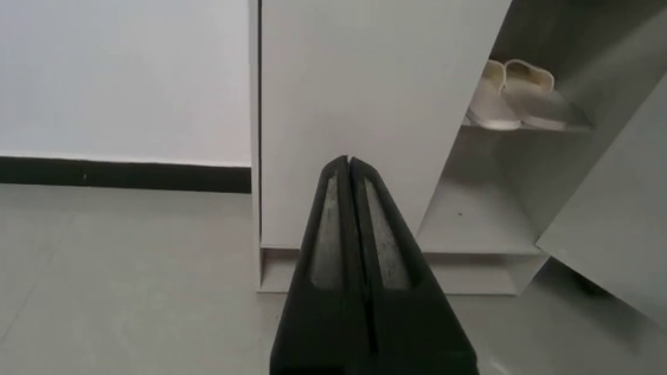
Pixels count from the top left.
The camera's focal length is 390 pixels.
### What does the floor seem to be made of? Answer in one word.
Tile

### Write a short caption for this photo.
A black gripper points toward a white cabinet with a pair of light slippers inside.

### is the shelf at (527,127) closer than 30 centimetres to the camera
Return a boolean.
false

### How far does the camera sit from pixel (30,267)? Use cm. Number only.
70.9

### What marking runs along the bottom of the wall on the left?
A plain dark strip runs along the bottom of the wall.

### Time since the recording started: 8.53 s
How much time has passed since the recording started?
8.53 seconds

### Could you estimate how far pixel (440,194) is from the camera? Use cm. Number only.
77.5

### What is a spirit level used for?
A spirit level is used to check whether a surface is level or upright.

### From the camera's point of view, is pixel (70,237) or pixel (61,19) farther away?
pixel (70,237)

